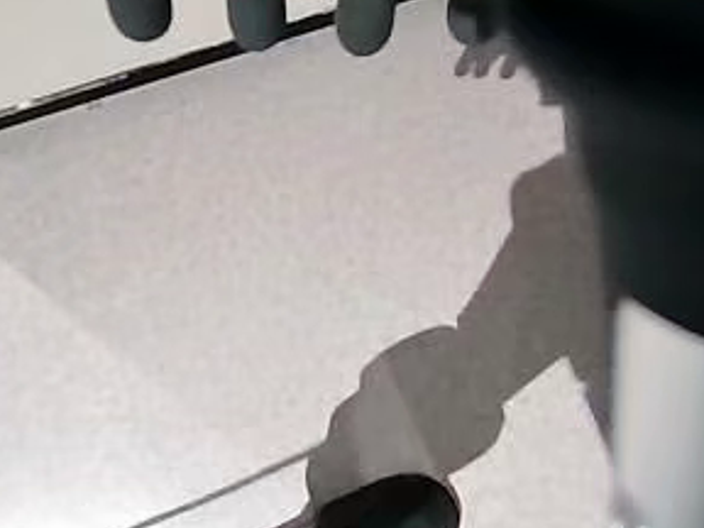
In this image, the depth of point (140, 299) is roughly 63.7 cm.
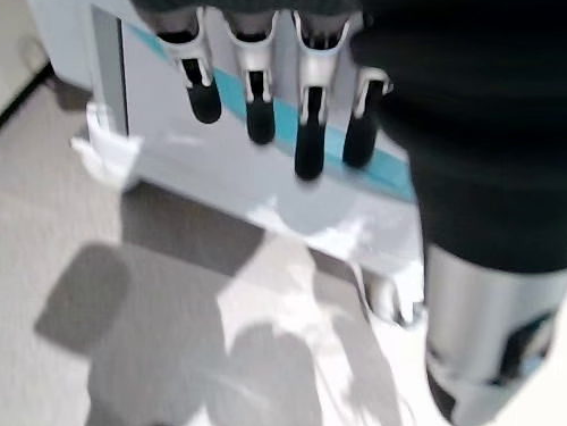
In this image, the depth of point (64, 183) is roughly 57.6 cm.
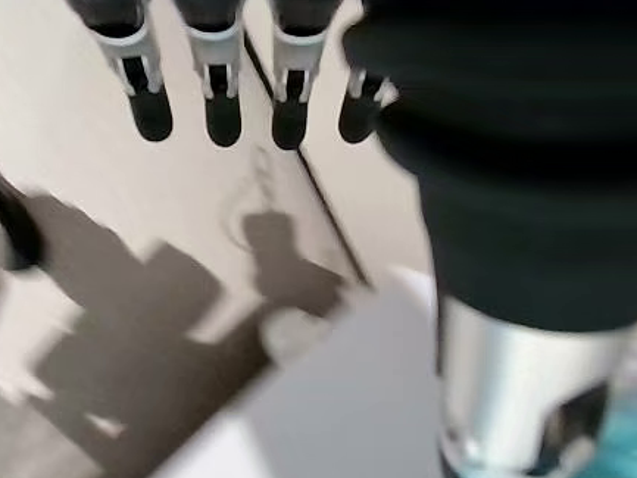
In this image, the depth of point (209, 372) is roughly 68.1 cm.
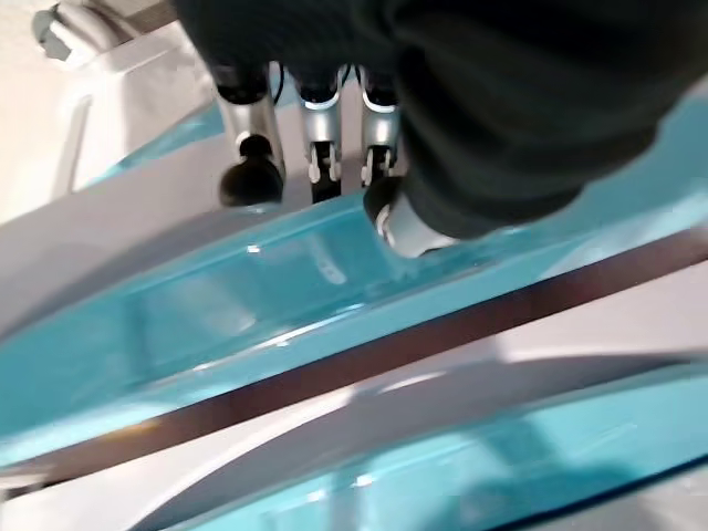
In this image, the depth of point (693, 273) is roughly 11.9 cm.
